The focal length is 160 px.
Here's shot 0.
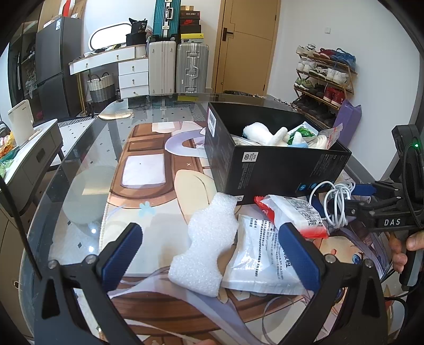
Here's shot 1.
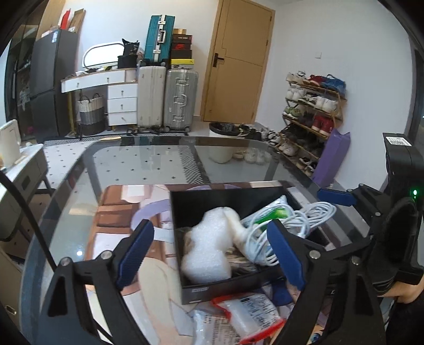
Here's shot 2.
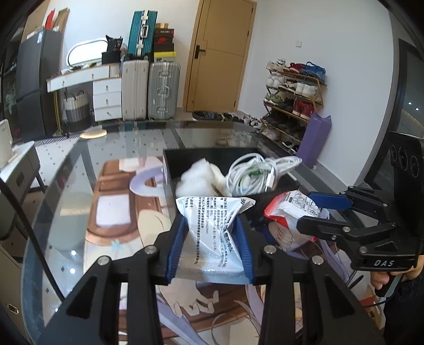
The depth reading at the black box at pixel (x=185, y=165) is 0.260 m.
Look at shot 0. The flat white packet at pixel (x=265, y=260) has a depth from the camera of 0.120 m.
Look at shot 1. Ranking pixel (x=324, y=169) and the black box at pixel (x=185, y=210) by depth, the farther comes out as pixel (x=324, y=169).
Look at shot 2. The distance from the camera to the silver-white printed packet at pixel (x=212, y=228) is 0.114 m.
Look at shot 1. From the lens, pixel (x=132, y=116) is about 1.595 m away.
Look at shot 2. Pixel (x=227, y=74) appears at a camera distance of 2.198 m.
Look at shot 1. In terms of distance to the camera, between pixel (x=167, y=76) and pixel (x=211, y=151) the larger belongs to pixel (x=167, y=76).
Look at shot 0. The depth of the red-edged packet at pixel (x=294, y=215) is 0.121 m.
